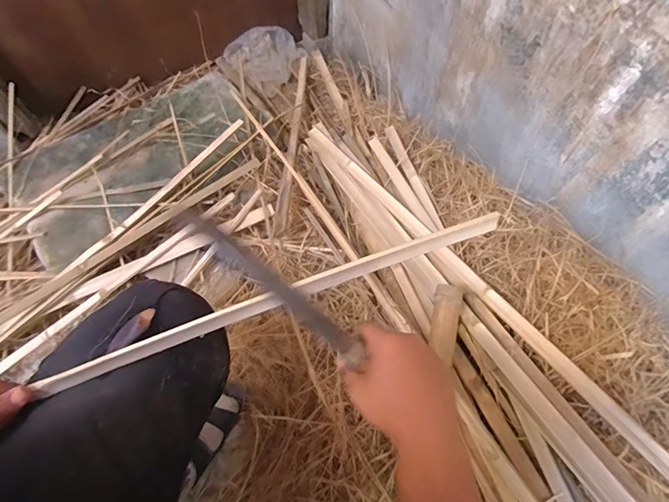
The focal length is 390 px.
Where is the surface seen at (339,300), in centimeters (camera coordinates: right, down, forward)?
(0.9, 9.5, 75.3)

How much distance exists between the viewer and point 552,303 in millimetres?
647

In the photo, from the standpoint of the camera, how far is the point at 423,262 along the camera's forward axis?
752 mm

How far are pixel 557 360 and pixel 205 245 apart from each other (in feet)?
2.28

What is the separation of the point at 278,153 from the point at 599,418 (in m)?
0.79

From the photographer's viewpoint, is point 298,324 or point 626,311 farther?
point 298,324

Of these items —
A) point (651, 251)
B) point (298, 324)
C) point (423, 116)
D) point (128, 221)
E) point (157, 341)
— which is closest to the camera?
point (157, 341)

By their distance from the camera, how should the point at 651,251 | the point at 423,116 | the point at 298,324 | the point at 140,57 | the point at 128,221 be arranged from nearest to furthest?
the point at 651,251, the point at 298,324, the point at 128,221, the point at 423,116, the point at 140,57

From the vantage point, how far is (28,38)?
99.0 cm

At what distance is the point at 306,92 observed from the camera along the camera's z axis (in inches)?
43.38

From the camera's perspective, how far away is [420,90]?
907 millimetres

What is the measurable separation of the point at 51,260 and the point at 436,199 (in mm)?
812

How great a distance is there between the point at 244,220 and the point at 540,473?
2.236ft

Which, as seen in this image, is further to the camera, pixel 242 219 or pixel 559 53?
pixel 242 219

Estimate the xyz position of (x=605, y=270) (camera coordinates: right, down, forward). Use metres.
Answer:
(0.426, 0.031, 0.618)

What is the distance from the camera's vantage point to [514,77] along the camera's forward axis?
2.135ft

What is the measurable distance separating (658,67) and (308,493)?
0.74m

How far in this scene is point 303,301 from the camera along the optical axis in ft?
1.33

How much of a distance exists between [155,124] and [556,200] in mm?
888

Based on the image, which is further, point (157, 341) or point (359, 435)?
point (359, 435)

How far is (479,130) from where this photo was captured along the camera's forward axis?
781 millimetres

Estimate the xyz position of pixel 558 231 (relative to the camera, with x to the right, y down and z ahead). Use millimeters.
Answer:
(380, -34, 667)

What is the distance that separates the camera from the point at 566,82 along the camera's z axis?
1.871 feet
